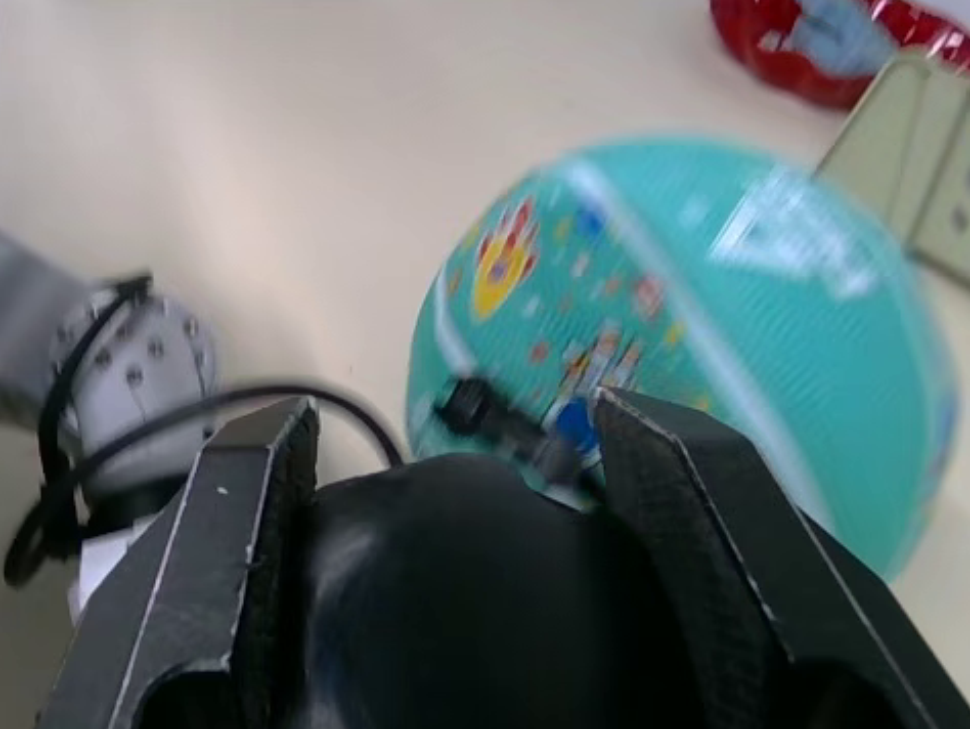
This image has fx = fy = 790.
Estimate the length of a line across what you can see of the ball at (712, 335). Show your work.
True size ≈ 15.2 cm
Edges: (442, 266), (955, 398)
Apparent size = √((955 − 442)² + (398 − 266)²) = 530 px
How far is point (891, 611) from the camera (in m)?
0.060
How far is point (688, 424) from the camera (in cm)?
8.0
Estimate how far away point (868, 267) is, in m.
0.204
